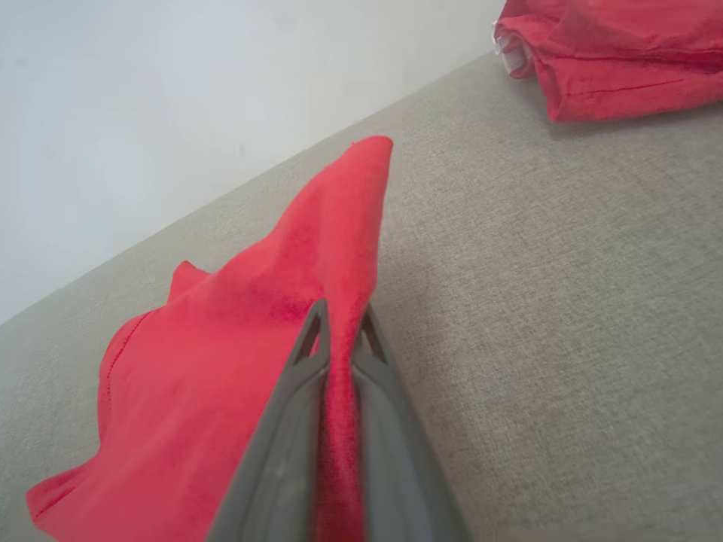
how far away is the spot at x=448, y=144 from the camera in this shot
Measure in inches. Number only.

11

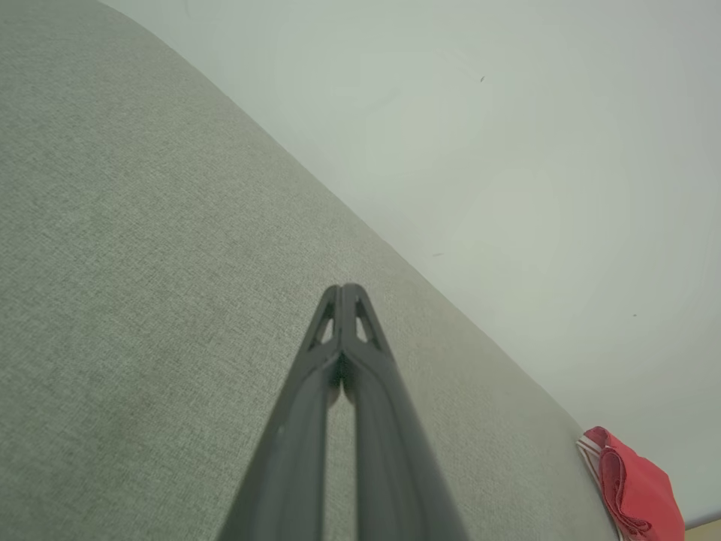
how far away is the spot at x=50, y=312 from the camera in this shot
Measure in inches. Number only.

6

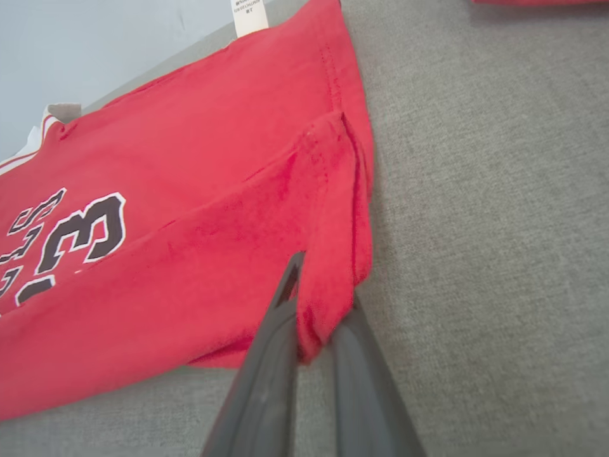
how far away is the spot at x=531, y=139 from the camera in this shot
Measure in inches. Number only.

5

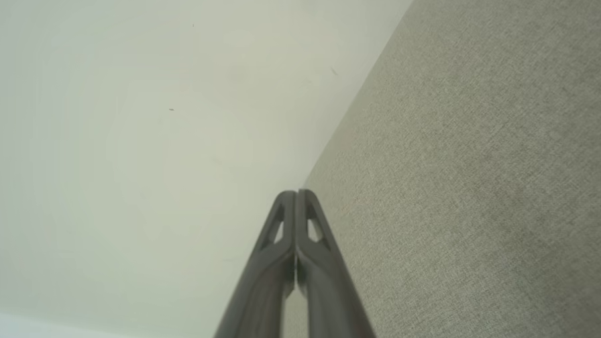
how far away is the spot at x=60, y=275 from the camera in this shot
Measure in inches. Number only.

33

